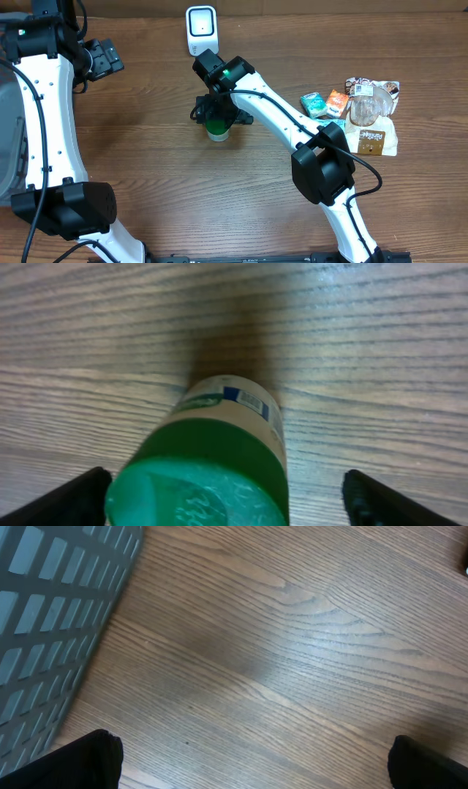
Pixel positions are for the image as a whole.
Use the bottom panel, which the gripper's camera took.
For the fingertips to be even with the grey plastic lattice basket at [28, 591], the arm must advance 9.1 centimeters.
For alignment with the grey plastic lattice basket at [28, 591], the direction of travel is left.
